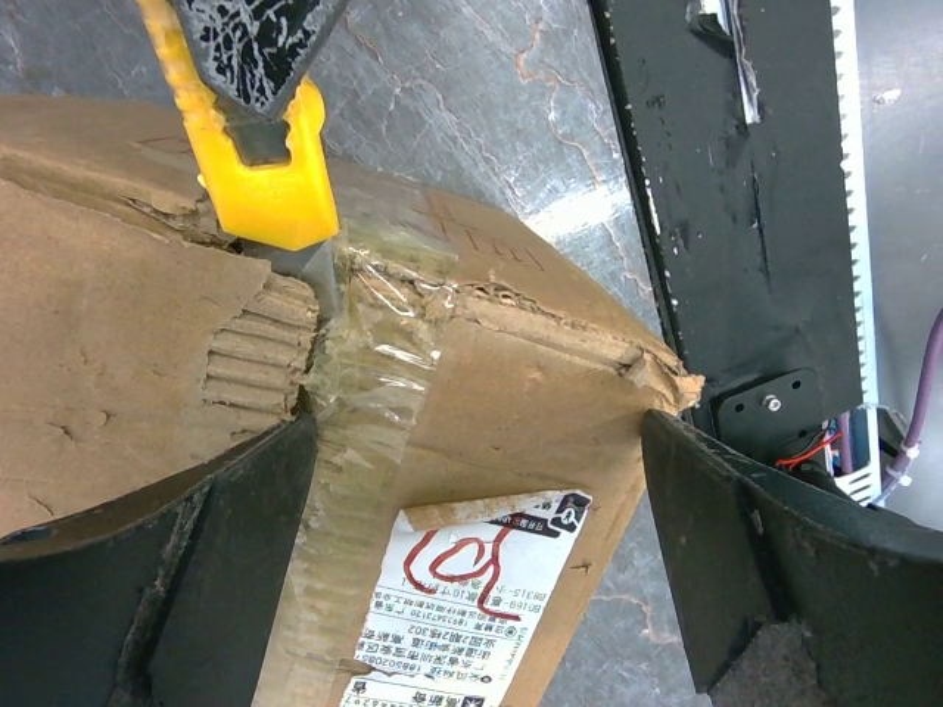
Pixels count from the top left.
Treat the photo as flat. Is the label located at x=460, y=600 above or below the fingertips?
Below.

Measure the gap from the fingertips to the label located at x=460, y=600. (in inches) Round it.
Around 2 inches.

